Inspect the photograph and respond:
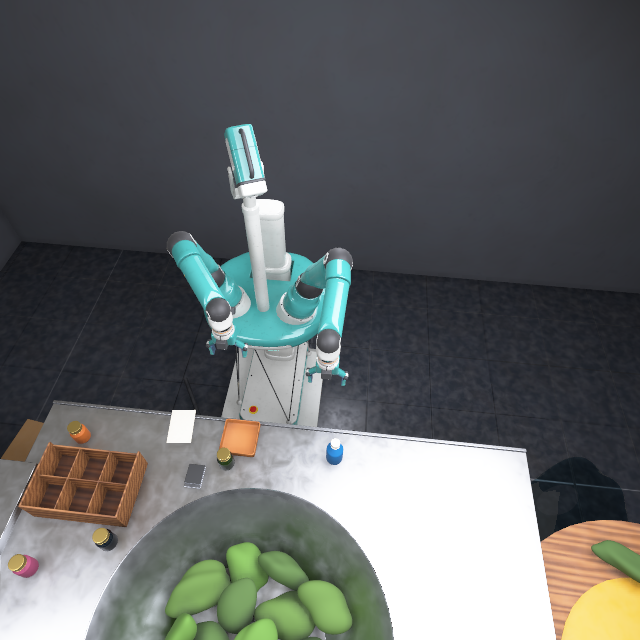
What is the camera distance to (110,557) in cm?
153.4

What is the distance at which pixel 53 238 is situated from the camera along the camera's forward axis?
11.281ft

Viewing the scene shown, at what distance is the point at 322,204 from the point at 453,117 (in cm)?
89.6

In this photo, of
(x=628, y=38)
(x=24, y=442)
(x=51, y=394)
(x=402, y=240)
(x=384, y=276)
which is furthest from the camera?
(x=384, y=276)

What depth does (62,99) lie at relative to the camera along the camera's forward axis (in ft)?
8.445

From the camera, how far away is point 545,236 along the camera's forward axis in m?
2.960

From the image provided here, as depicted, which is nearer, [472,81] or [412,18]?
[412,18]

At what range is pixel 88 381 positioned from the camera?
9.161ft

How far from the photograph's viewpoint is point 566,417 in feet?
8.823

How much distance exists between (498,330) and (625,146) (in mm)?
1203

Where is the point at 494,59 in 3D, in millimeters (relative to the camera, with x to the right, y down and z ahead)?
(795, -1187, 2191)

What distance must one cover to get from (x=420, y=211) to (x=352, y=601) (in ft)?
7.144

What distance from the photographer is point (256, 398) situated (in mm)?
2494

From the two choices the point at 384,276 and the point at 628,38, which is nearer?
the point at 628,38

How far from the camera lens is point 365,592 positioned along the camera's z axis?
1360 mm

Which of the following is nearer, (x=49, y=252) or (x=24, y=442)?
(x=24, y=442)

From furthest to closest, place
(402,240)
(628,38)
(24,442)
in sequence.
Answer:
(402,240) > (24,442) > (628,38)

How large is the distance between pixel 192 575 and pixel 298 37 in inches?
87.02

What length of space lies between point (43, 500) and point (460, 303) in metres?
2.536

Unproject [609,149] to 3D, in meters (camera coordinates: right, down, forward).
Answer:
(1.489, -0.877, 2.473)

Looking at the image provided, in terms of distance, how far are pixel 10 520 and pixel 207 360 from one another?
56.07 inches

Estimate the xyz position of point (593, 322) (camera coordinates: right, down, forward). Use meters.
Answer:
(1.765, 0.016, 3.103)

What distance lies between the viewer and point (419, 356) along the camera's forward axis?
9.601 feet
